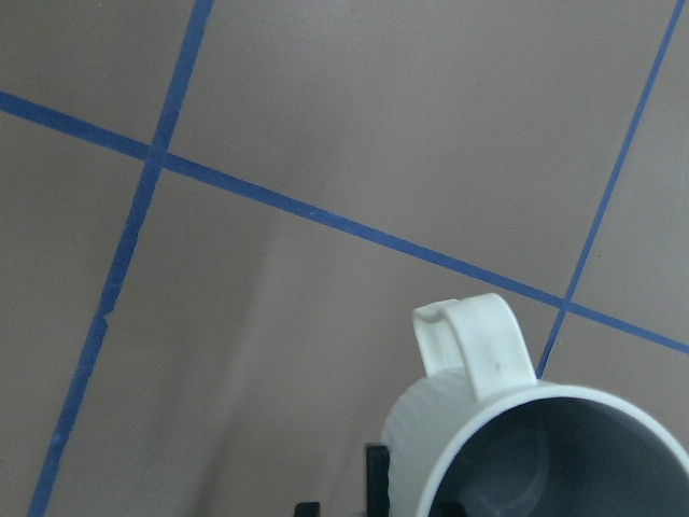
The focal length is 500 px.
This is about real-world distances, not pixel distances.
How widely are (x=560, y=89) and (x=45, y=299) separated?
1.379ft

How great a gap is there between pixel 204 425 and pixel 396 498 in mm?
226

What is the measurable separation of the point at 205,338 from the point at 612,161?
15.82 inches

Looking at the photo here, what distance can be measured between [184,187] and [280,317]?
0.11 m

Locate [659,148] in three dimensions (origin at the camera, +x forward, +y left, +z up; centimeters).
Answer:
(50.1, -31.5, 11.4)

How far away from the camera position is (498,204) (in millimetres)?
425

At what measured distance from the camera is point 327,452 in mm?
398

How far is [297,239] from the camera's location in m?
0.35

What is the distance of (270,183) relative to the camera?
13.22 inches

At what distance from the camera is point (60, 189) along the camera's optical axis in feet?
0.93

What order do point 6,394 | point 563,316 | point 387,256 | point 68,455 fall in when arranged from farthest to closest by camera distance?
point 563,316 → point 387,256 → point 68,455 → point 6,394

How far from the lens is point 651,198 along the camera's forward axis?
51.1 centimetres

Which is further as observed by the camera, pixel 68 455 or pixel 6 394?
pixel 68 455

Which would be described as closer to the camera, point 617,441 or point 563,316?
point 617,441

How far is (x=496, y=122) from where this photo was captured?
1.334ft

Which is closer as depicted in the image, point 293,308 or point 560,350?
point 293,308

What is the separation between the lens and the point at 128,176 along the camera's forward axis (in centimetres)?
29.7

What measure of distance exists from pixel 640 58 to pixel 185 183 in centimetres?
42.7

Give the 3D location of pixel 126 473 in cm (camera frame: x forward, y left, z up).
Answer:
(33.1, 14.5, -14.0)

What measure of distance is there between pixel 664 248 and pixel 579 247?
0.13m

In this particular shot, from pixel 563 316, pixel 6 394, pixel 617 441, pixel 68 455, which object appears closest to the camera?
pixel 617 441

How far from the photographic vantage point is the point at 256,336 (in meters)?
0.35

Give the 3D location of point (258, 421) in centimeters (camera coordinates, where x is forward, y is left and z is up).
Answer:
(36.6, 6.3, -11.7)
